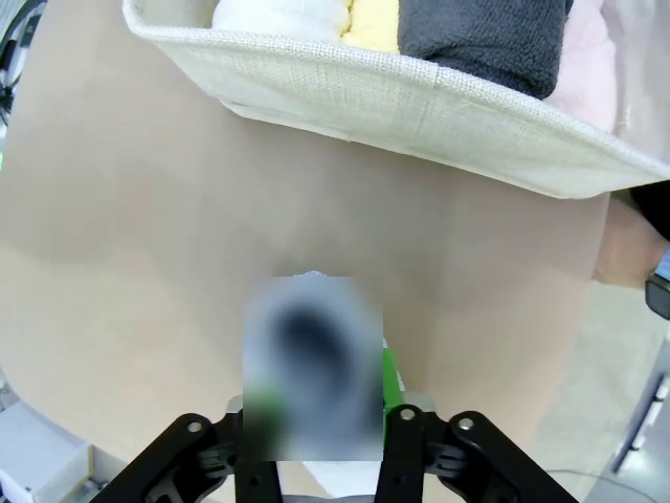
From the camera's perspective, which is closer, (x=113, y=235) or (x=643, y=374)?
(x=113, y=235)

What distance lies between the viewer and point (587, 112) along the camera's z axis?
0.165 meters

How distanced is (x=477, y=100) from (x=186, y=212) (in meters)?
0.232

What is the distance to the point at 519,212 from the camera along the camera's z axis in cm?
25.5

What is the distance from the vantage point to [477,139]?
6.75 inches

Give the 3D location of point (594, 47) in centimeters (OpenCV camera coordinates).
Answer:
(15.0, -12.2, 15.9)

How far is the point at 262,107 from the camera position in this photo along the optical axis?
22.6 centimetres

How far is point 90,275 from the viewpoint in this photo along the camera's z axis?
0.301m

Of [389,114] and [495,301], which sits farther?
[495,301]

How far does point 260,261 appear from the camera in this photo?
280 millimetres

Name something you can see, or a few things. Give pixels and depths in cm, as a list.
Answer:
- pink towel [592,63]: 16.1 cm
- white towel [277,14]: 17.7 cm

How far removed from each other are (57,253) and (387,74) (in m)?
0.347

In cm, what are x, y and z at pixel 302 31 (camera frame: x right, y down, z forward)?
(-1.8, -12.4, 18.2)

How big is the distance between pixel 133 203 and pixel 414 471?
11.63 inches

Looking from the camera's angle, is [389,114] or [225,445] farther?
[389,114]

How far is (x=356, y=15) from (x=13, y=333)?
0.476m

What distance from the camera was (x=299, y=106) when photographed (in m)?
0.199

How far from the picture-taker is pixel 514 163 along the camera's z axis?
19.0 cm
